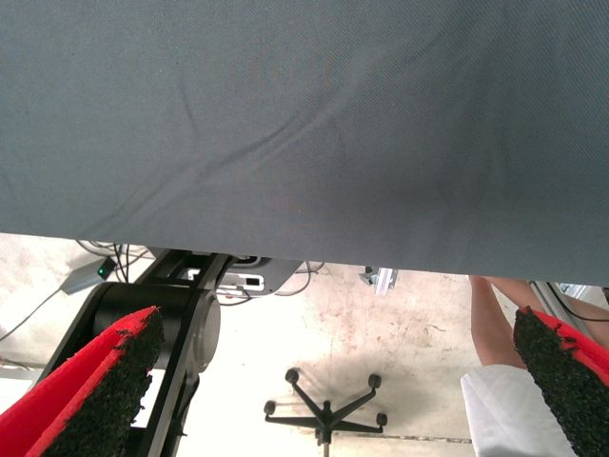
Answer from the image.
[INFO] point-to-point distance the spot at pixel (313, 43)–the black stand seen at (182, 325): 36 centimeters
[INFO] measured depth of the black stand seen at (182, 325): 43 centimeters
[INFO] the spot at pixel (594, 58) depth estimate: 16 centimeters
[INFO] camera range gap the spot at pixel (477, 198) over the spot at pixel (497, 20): 5 centimeters
